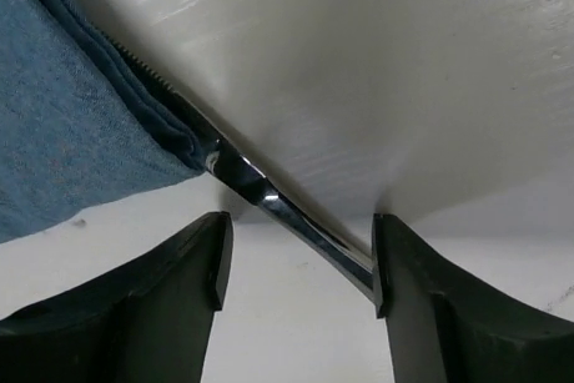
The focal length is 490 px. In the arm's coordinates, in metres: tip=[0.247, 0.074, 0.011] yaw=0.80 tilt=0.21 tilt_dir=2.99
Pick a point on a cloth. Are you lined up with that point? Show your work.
Cloth: pixel (35, 127)
Spot straight below the gripper: (300, 223)
Error right in the picture ≈ -0.067 m
Error up in the picture ≈ 0.036 m
Picture right, in the arm's axes = (cos(yaw), sin(yaw)) = (cos(0.80), sin(0.80)) = (0.697, 0.717)
Picture up, in the arm's axes = (-sin(yaw), cos(yaw)) = (-0.717, 0.697)
Move = error right * picture right + error up * picture up = -0.067 * (0.697, 0.717) + 0.036 * (-0.717, 0.697) = (-0.073, -0.023) m
Goal = tip + move = (0.247, 0.074) + (-0.073, -0.023) = (0.174, 0.051) m
Length of the move = sqrt((-0.073)^2 + (-0.023)^2) = 0.077 m
Lined up (within 0.02 m)? 0.077 >= 0.02, so no
